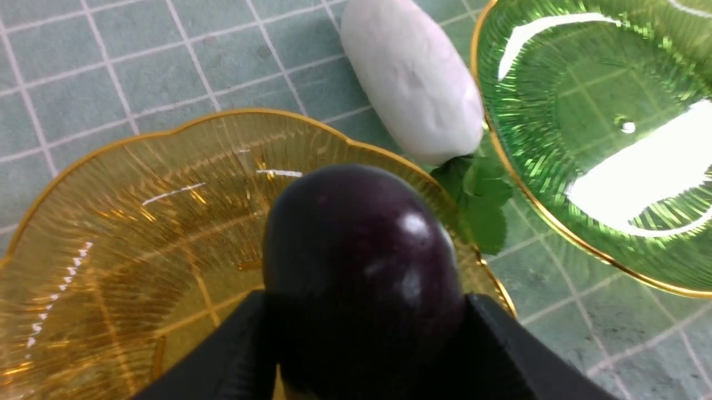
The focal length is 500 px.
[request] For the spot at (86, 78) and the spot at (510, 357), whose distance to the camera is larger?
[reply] spot at (86, 78)
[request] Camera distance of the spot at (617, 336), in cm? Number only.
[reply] 29.6
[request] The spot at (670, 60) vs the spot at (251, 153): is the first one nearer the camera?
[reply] no
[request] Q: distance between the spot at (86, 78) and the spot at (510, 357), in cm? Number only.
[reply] 29.9
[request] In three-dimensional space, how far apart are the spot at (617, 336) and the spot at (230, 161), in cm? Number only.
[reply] 24.3
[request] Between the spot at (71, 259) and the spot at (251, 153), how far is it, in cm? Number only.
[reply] 10.0
